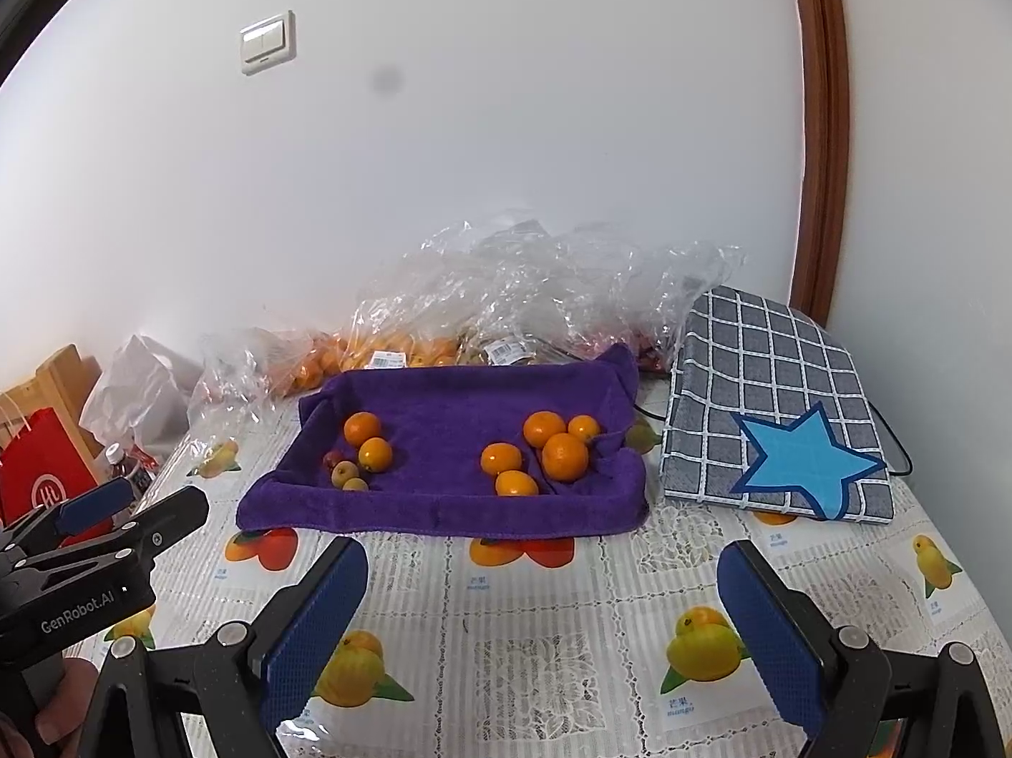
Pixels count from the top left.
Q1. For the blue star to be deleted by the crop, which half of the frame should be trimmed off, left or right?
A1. right

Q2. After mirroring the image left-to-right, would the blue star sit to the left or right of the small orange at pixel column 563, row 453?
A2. left

